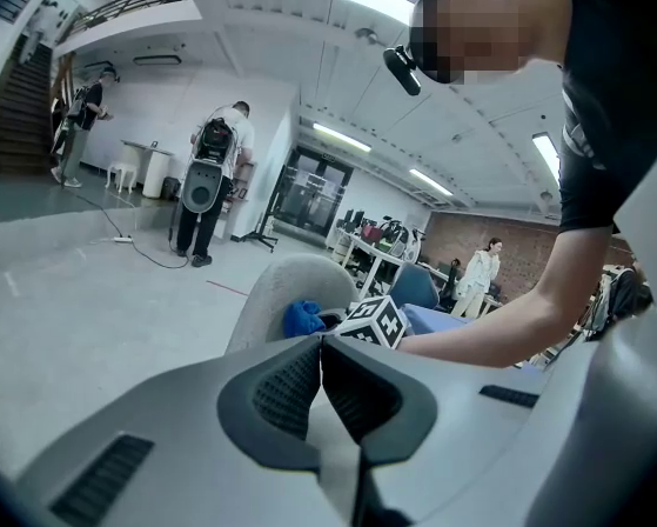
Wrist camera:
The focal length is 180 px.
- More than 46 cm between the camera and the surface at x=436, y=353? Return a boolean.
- false
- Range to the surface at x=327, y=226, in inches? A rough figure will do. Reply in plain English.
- The surface at x=327, y=226 sits 191 in from the camera.
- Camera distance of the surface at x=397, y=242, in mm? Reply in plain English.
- Relative to the camera, the surface at x=397, y=242 sits at a depth of 2194 mm.
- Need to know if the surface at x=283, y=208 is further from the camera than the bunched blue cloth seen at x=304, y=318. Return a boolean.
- true
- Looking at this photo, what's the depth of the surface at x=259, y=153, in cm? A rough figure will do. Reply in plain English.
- In this image, the depth of the surface at x=259, y=153 is roughly 250 cm.
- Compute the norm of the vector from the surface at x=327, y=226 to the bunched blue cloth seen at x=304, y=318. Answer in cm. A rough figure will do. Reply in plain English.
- Straight-line distance, the surface at x=327, y=226 to the bunched blue cloth seen at x=304, y=318: 466 cm.
